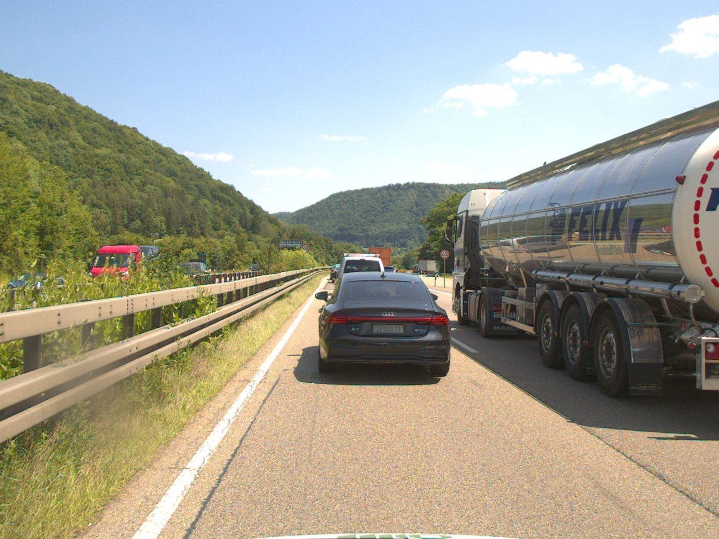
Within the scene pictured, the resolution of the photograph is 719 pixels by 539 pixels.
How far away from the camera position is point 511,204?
1541cm

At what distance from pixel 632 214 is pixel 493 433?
3441mm

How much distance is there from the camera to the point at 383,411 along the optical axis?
7.69 meters

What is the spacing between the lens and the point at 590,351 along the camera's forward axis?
987cm

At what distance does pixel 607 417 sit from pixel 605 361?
202 cm

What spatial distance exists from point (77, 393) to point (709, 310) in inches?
251

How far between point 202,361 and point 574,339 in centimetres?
519

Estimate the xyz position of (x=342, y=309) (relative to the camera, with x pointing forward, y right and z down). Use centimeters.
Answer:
(935, -22, 49)

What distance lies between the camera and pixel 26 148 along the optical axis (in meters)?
60.9

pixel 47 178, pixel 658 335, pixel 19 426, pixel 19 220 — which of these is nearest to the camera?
pixel 19 426

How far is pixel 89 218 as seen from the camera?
72746 mm

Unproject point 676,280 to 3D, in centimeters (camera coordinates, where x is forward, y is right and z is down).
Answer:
(770, 336, 11)

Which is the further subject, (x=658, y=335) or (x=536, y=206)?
(x=536, y=206)

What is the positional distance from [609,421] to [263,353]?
665 centimetres

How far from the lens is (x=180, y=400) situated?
24.7ft

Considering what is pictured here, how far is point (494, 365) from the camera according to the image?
451 inches

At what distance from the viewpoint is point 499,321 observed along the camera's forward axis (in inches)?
617

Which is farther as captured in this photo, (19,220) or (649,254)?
(19,220)

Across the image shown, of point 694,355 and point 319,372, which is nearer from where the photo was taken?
point 694,355

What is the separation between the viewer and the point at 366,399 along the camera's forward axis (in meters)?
8.28

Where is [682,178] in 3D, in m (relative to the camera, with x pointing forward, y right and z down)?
(7.63, 3.40, -0.90)

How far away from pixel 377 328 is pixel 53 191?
60.0 metres

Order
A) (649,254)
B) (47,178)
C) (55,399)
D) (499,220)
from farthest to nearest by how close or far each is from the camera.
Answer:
(47,178), (499,220), (649,254), (55,399)
